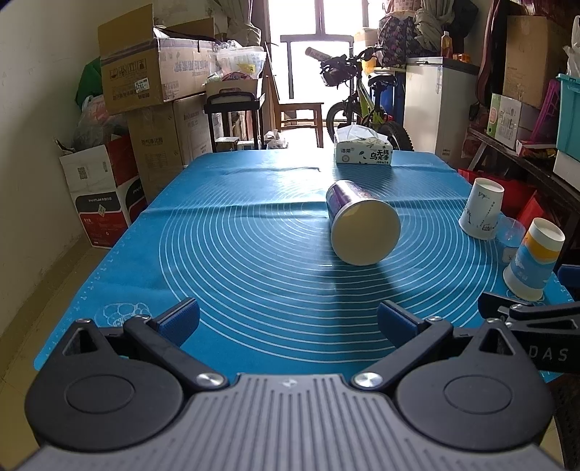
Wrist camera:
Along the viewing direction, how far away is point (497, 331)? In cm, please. 7.0
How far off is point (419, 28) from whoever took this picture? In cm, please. 127.6
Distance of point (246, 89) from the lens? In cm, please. 81.3
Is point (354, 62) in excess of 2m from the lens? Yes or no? no
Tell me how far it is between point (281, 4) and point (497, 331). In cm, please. 319.1
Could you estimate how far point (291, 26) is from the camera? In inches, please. 88.3
